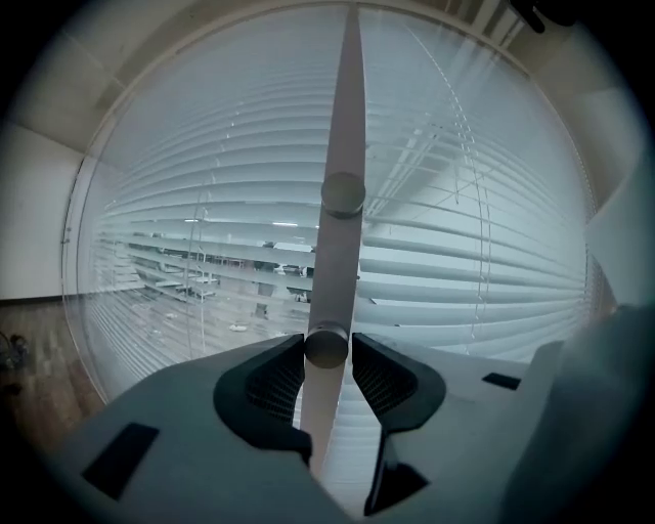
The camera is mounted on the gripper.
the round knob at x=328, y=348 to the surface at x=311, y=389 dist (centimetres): 4.9
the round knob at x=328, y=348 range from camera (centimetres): 9.6
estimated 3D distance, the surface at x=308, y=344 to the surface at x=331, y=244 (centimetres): 7.1
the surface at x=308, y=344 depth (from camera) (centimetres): 9.7
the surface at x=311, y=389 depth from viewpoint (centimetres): 10.5
